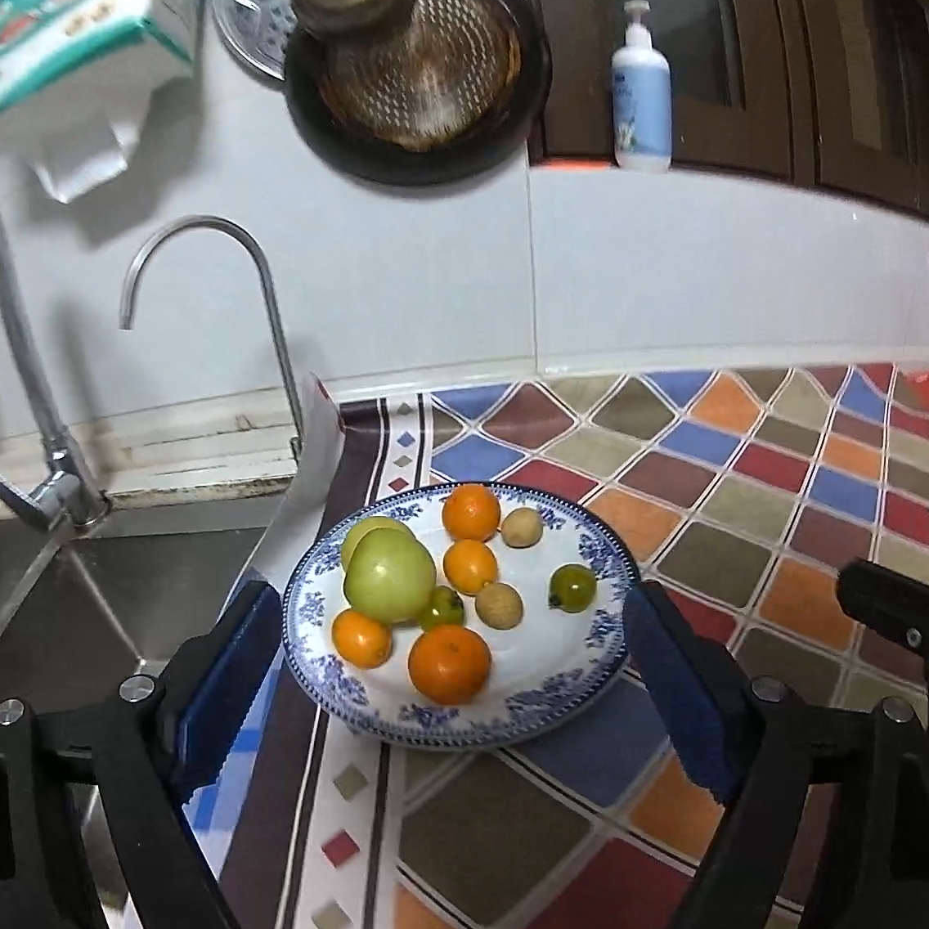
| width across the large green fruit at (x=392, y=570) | 44 millimetres |
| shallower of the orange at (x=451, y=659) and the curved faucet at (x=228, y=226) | The orange |
